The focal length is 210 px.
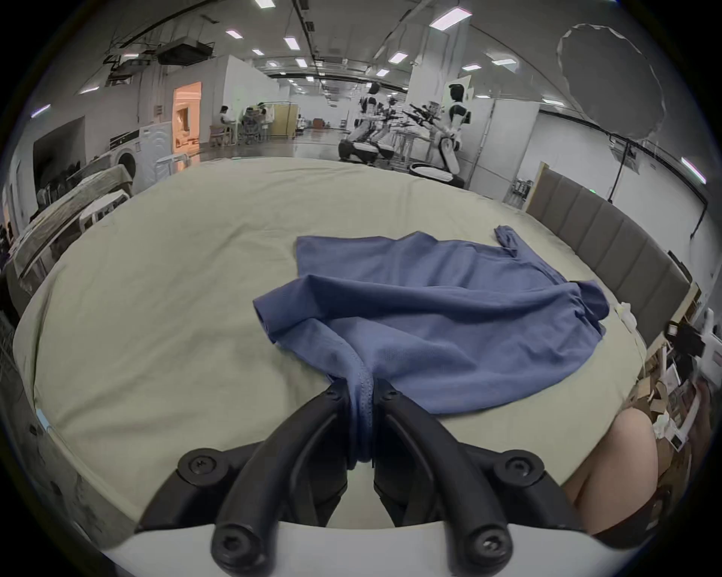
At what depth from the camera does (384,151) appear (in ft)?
13.809

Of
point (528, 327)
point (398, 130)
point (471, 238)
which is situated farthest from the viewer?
point (398, 130)

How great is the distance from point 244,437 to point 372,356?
4.34 inches

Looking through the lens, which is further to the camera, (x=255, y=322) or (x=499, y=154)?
(x=499, y=154)

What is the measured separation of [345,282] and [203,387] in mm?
148

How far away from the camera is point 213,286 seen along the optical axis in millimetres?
202

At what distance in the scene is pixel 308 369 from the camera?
0.153 metres

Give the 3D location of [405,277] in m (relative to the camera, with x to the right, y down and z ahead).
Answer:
(0.056, -0.016, 0.266)

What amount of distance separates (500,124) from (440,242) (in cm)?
350.7

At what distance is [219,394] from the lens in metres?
0.125

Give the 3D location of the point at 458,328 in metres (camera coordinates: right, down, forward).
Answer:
(0.098, 0.039, 0.199)

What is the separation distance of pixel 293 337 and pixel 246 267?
0.130 meters

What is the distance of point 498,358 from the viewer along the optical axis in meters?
0.179

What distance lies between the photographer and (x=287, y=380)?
147 mm

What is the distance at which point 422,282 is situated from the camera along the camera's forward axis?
0.257m

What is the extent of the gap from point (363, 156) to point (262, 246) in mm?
3813

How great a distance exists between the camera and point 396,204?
19.18 inches

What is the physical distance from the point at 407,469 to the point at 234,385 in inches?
5.34

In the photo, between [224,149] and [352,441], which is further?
[224,149]

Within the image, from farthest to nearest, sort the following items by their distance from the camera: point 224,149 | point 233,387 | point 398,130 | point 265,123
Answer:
point 265,123 > point 224,149 > point 398,130 > point 233,387

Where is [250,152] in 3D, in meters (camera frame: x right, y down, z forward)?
(-2.503, -3.094, 3.740)

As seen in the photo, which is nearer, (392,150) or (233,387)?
(233,387)

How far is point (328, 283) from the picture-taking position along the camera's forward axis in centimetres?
17.7
